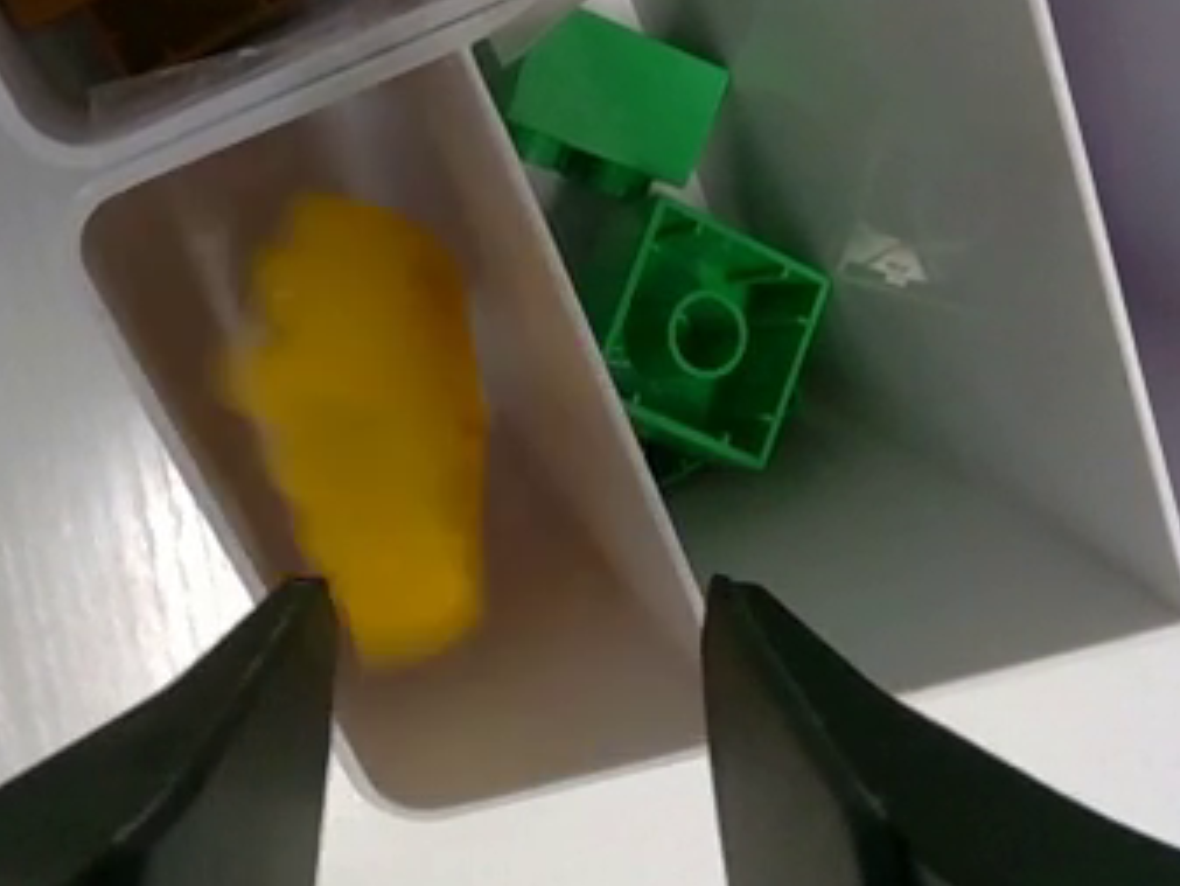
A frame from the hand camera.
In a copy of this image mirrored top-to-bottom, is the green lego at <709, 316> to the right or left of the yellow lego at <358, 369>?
Right
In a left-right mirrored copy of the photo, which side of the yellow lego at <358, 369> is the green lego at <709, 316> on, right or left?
Left
